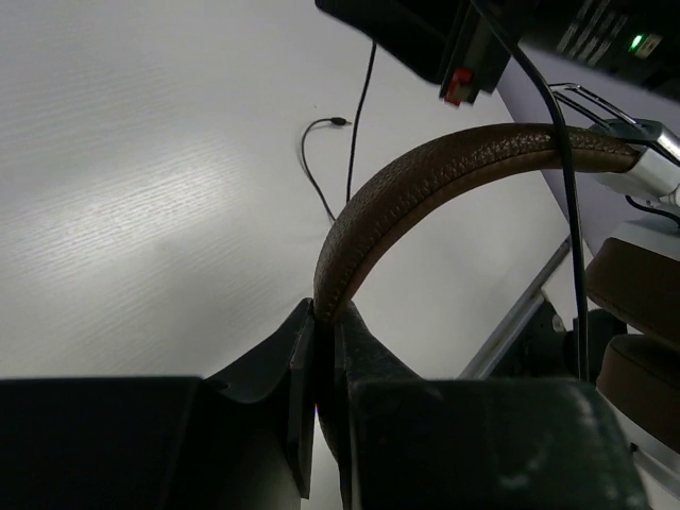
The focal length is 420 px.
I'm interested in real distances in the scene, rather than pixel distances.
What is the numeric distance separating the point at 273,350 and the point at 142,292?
10.00 inches

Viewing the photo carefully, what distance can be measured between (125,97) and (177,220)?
11.1cm

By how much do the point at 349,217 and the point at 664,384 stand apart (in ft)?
0.432

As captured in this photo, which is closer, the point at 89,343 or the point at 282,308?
the point at 89,343

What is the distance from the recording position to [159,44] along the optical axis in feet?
1.207

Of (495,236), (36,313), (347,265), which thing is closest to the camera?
(347,265)

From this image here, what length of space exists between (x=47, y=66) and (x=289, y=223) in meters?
0.223

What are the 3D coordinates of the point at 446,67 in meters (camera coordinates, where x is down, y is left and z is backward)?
(-0.088, -0.047, -0.187)

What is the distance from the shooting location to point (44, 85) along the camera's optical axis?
30.6 cm

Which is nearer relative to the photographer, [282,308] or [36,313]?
[36,313]

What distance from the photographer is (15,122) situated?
290mm

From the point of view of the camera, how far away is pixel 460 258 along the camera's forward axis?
21.01 inches

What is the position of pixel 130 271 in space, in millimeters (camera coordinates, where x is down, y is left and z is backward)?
(8, 159, -309)

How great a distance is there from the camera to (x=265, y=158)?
1.316 ft

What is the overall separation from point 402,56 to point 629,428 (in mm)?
190

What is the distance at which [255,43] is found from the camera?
1.408ft

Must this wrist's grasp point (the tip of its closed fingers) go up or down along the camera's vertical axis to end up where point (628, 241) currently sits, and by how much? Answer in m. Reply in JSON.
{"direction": "up", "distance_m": 0.023}

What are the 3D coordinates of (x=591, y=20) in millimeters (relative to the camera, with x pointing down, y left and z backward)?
(-83, -86, -142)

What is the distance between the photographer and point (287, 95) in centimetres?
43.6

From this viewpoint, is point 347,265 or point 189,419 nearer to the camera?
point 189,419

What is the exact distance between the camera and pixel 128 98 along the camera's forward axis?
34.0cm

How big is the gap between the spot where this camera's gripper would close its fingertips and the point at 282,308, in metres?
0.230

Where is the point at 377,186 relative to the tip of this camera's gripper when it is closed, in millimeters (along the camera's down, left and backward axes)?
(-37, -16, 31)

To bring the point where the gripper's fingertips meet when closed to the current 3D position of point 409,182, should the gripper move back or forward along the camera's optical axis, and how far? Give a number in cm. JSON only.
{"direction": "back", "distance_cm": 3.7}

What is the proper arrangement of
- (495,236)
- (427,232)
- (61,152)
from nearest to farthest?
(61,152), (427,232), (495,236)

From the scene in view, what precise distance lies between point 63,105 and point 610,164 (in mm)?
358

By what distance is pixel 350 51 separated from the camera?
1.670ft
